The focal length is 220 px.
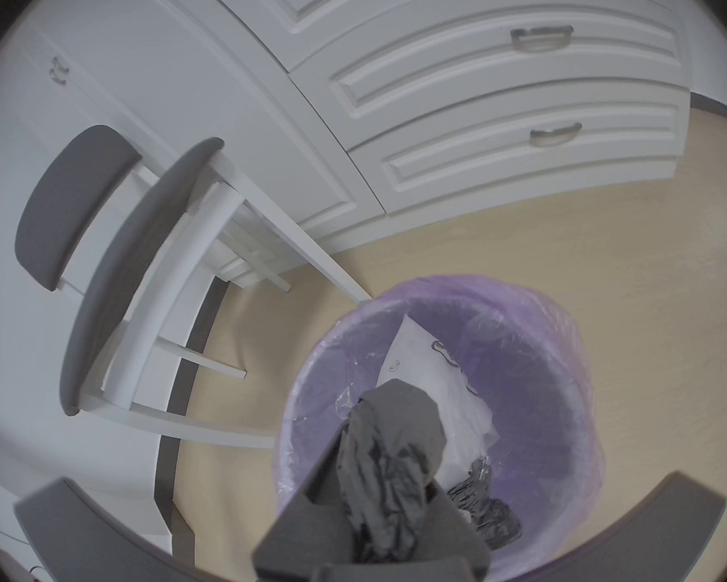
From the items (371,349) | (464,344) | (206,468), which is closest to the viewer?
(464,344)

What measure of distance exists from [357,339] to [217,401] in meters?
0.785

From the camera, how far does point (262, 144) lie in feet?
1.306

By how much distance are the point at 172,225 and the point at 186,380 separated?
1.000 m

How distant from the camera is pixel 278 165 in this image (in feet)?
1.454

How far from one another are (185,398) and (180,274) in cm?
97.9

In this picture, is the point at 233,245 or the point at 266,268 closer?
the point at 233,245

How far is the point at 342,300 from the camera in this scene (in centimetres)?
58.2

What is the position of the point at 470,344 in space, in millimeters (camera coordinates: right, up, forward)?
(84, -41, 161)

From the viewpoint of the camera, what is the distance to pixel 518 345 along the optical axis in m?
0.126

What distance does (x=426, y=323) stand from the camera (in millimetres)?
178

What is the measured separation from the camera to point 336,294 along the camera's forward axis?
60.7cm

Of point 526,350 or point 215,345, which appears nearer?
point 526,350

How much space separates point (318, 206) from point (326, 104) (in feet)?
0.807

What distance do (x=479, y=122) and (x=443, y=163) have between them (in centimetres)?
10.8

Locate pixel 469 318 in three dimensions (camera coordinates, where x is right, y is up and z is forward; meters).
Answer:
(0.077, -0.020, 0.151)

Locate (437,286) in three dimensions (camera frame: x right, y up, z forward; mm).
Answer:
(57, 4, 165)

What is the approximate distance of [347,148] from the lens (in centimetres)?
40.0

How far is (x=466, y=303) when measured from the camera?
0.486ft

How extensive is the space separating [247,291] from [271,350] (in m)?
0.419

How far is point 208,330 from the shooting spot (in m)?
0.968

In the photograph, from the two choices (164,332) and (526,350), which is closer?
(526,350)

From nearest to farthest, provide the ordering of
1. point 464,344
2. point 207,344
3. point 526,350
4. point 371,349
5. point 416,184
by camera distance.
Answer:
point 526,350, point 464,344, point 371,349, point 416,184, point 207,344
